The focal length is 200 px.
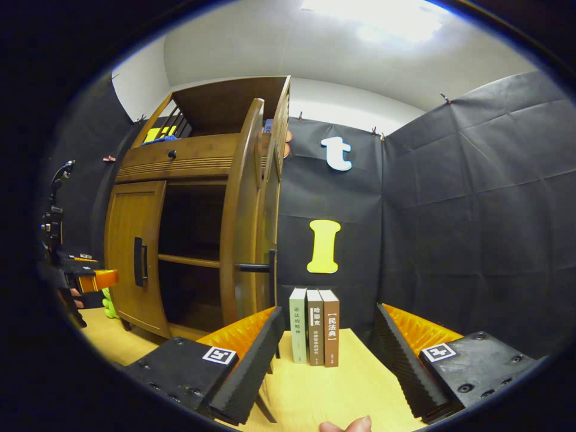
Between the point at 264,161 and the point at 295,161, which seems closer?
the point at 264,161

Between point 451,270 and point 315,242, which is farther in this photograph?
point 315,242

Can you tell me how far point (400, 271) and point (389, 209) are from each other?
16.84 inches

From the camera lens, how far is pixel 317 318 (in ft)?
1.44

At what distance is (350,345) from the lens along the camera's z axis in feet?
1.77

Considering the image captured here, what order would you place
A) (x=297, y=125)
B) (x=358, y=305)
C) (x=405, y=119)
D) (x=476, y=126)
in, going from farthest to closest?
1. (x=405, y=119)
2. (x=297, y=125)
3. (x=358, y=305)
4. (x=476, y=126)

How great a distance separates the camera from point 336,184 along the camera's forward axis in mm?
1108

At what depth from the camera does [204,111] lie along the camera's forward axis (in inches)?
32.72

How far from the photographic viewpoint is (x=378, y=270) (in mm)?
1006

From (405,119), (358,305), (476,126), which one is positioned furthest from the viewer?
(405,119)

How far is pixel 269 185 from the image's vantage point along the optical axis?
56.2 centimetres

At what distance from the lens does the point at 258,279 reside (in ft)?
1.40

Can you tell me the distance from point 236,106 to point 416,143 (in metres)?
1.03

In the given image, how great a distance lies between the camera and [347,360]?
0.43 m

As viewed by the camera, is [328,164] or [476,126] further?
[328,164]

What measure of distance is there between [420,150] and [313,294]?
995 mm

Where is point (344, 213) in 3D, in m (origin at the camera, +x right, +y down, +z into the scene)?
(0.324, -0.018, 1.070)

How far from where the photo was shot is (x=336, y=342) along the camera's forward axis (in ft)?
1.35

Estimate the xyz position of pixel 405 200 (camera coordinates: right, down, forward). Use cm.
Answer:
(63.5, -10.0, 90.3)

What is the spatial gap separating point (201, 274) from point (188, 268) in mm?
68

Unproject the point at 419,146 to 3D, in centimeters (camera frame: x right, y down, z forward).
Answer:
(72.2, -46.6, 84.6)

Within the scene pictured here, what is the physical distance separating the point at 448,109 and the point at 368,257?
1102 millimetres

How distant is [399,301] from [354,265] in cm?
35.0
